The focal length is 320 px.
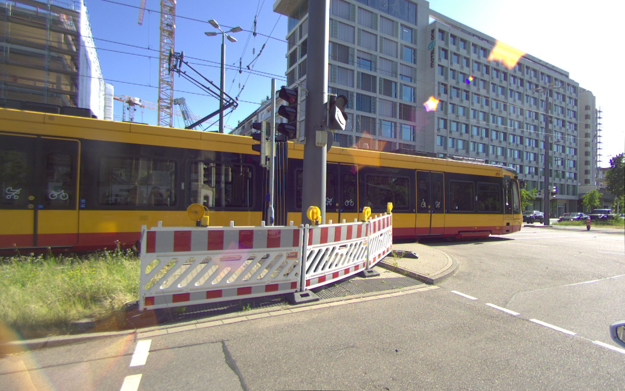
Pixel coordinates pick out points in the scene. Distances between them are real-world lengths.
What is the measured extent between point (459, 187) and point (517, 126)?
6382 centimetres

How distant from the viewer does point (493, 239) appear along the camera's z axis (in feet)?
42.2

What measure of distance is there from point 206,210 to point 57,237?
10.6ft

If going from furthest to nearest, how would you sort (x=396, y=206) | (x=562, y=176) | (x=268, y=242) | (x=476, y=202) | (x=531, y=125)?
(x=562, y=176) > (x=531, y=125) > (x=476, y=202) > (x=396, y=206) > (x=268, y=242)

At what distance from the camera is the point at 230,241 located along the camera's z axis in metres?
4.25

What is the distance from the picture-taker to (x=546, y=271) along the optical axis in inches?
280

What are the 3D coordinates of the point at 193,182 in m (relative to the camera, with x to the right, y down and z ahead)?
(-3.48, -0.43, 9.22)

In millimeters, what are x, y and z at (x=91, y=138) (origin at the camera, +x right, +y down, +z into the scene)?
(-5271, -1342, 7567)

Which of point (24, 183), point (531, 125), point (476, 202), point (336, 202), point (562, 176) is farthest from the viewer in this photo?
point (562, 176)

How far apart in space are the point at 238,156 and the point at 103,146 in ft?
10.7

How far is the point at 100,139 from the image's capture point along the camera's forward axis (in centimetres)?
769

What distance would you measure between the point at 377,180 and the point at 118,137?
9117mm

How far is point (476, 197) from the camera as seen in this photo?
14.7 meters

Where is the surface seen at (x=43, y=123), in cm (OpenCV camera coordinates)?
(-605, -158, 715)

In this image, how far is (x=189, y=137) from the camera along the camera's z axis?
8553 millimetres

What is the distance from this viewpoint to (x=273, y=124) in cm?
829

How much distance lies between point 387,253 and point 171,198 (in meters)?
5.95

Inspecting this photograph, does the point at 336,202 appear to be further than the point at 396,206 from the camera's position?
No

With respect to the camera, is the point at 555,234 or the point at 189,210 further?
the point at 555,234

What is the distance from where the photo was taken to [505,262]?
7950 millimetres

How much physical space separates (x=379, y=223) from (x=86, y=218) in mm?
6852

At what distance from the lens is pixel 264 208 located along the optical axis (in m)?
9.42
